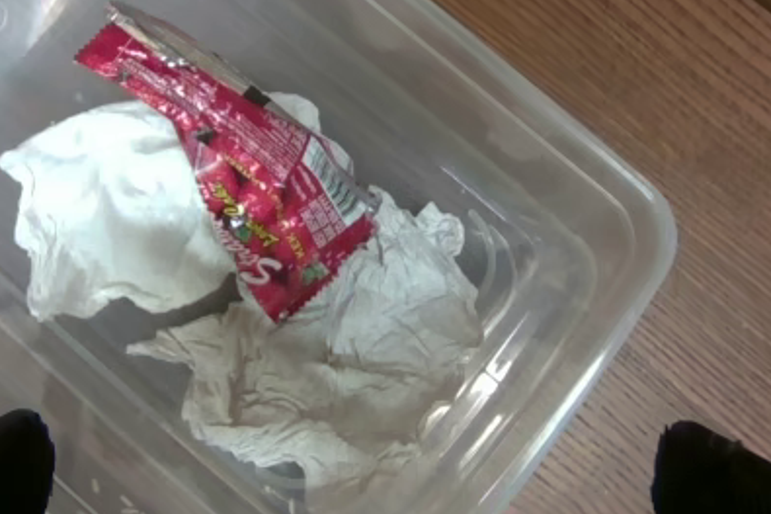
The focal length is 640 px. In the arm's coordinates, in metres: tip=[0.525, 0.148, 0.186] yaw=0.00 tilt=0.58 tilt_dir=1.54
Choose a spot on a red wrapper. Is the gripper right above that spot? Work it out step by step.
Red wrapper: at (285, 202)
Going straight down, the gripper lands at: (345, 355)
Gap right in the picture ~ -0.024 m
Gap up in the picture ~ 0.060 m
Picture right, in the arm's axes = (cos(yaw), sin(yaw)) = (cos(0.00), sin(0.00)) = (1.000, 0.000)
Picture up, in the arm's axes = (-sin(yaw), cos(yaw)) = (0.000, 1.000)
Move = gap right * picture right + gap up * picture up = -0.024 * (1.000, 0.000) + 0.060 * (0.000, 1.000) = (-0.024, 0.060) m
Goal = tip + move = (0.525, 0.148) + (-0.024, 0.060) = (0.501, 0.208) m
Distance to move = sqrt((-0.024)**2 + 0.060**2) = 0.065 m
Lined up (within 0.02 m)? 0.065 >= 0.02, so no
